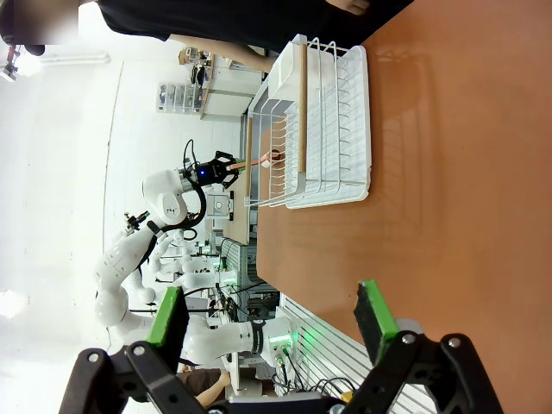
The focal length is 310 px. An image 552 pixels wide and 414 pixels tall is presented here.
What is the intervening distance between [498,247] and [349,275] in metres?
0.368

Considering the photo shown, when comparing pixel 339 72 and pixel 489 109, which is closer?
pixel 489 109

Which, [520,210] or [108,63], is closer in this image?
[520,210]

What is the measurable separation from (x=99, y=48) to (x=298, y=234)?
380.8 centimetres

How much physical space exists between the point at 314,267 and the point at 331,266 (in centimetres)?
10.7

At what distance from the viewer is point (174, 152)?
3.724m

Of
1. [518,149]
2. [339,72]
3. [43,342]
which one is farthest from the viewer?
[43,342]

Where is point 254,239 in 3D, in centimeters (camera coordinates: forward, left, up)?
(205.5, 14.3, -17.3)

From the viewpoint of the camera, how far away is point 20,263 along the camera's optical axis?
2822 mm

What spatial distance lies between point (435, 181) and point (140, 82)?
13.242ft

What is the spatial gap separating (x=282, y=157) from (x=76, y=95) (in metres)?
3.564

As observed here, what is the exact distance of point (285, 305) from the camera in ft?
3.656

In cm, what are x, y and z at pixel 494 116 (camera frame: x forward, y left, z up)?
(29.9, -26.3, 11.6)

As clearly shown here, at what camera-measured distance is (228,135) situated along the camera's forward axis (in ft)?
13.333

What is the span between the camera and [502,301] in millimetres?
284

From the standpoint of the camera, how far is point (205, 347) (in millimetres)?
891

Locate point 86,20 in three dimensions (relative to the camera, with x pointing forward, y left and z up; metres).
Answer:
(2.587, 2.159, 2.193)

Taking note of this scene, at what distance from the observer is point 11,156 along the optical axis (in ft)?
9.209

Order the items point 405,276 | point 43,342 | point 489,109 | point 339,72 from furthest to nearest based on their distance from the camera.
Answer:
point 43,342 > point 339,72 > point 405,276 > point 489,109

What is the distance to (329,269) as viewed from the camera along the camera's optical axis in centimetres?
73.2

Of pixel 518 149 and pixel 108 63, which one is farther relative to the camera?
pixel 108 63

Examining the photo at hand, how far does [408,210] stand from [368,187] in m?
0.126

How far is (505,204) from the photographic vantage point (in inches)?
11.43
